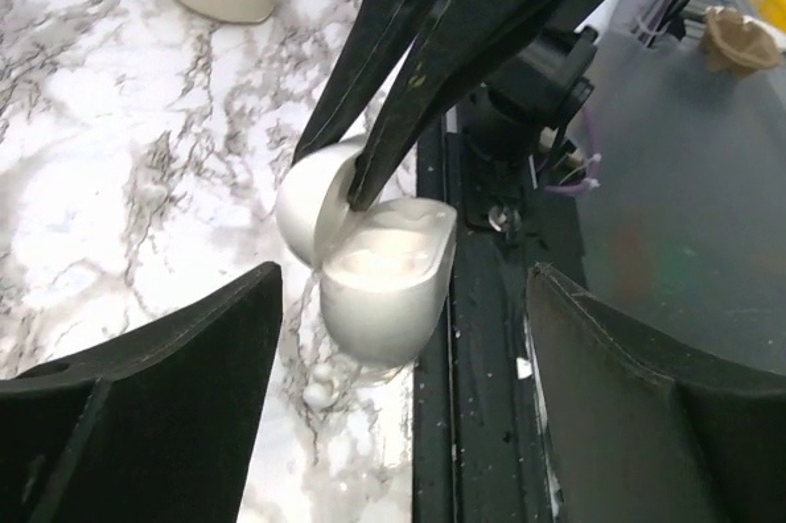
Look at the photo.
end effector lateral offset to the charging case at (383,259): Left by 0.3 cm
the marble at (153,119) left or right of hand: Left
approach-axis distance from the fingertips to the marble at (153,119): 24.2 cm
